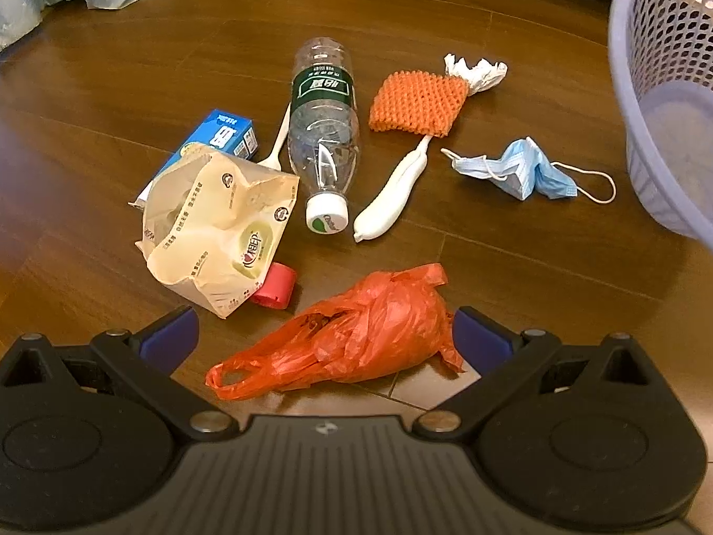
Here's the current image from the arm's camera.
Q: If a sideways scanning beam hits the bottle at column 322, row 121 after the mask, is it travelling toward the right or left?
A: left
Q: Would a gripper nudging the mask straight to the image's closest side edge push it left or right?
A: right
